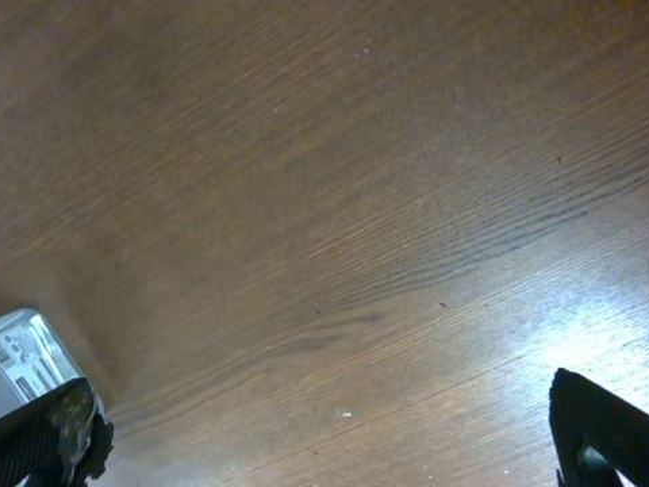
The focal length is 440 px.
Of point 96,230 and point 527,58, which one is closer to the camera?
point 527,58

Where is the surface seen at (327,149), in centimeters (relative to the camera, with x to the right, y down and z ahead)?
(0.2, -6.6, 30.9)

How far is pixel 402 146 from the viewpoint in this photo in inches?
12.05

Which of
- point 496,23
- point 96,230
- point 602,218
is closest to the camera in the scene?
point 496,23

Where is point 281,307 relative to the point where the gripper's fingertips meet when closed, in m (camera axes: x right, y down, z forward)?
(-0.029, 0.015, 0.240)

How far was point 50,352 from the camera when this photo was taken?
0.332 metres

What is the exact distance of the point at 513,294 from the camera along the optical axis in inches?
12.70

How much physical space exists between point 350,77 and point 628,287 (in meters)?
0.244

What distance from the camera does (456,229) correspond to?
0.315m

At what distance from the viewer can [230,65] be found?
0.301 m

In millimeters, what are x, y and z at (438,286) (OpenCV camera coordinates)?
(83, 31, 325)

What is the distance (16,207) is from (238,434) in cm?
25.4

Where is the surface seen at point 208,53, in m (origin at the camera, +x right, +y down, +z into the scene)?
(-0.081, -0.132, 0.300)

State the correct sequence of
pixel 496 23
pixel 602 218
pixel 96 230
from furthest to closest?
pixel 96 230 > pixel 602 218 > pixel 496 23

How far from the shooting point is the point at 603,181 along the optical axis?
0.303m

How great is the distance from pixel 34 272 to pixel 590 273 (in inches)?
16.62

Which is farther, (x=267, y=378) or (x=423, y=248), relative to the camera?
(x=267, y=378)

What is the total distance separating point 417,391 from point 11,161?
1.180 ft

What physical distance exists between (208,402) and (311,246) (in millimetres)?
157

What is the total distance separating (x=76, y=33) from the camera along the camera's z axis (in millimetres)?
303

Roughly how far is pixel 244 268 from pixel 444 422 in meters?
0.197

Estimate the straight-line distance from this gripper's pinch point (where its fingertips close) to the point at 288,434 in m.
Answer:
0.290

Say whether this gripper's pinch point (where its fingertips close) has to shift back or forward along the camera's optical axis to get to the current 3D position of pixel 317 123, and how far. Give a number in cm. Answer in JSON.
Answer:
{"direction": "forward", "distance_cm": 21.1}

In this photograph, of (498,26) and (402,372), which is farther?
(402,372)

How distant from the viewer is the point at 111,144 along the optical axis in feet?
1.040

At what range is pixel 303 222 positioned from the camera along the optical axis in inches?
12.62

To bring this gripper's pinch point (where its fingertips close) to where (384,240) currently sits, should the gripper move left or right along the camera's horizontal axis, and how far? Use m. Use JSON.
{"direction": "right", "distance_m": 0.047}
